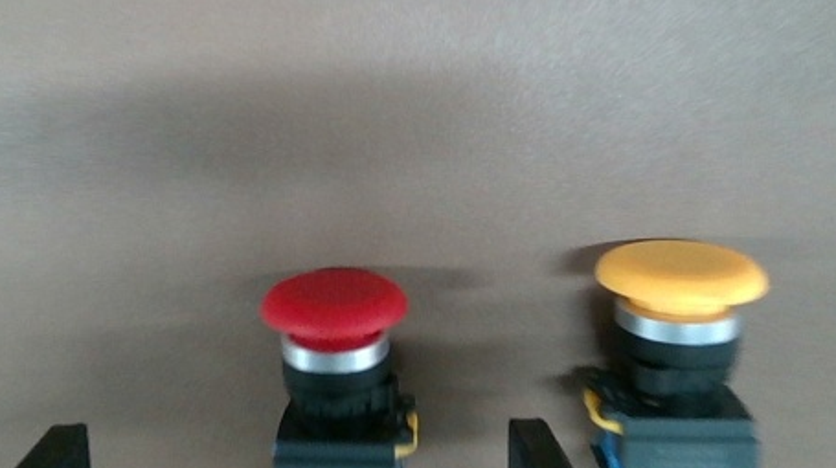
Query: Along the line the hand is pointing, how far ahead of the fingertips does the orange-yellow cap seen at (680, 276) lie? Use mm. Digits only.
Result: 11
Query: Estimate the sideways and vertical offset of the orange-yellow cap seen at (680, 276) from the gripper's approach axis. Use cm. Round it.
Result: right by 9, up by 3
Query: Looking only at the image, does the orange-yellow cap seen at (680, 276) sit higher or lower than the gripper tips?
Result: higher
